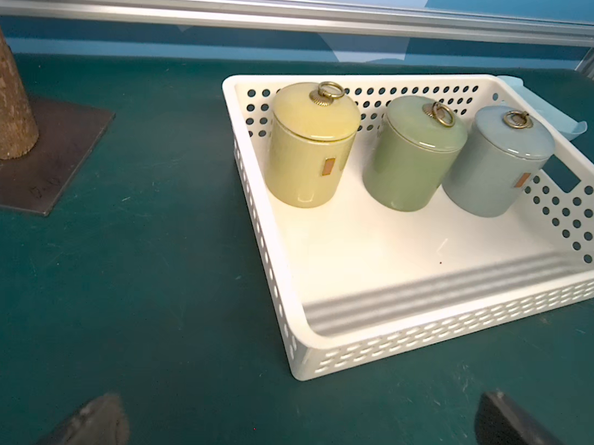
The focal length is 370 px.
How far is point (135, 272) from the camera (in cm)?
28.6
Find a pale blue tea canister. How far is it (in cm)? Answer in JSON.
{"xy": [511, 144], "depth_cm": 33.6}
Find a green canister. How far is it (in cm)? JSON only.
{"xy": [423, 133], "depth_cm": 32.1}
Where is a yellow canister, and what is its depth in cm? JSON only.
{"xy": [314, 111], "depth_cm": 30.6}
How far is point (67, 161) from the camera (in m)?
0.342
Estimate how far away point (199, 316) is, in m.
0.273
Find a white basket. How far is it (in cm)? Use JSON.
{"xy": [387, 281], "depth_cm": 31.8}
